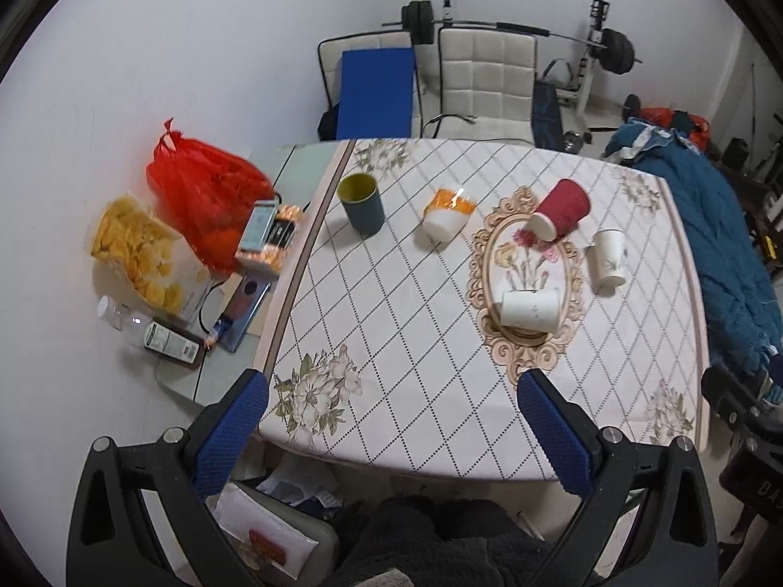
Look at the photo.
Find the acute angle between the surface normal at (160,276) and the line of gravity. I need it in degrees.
85

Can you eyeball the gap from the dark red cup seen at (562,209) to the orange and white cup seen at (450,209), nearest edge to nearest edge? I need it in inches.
4.0

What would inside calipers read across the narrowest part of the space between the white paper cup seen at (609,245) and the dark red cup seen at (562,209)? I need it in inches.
1.5

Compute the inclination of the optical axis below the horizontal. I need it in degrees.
65

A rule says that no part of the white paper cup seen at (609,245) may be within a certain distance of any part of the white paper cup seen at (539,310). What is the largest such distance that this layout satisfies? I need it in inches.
4.6

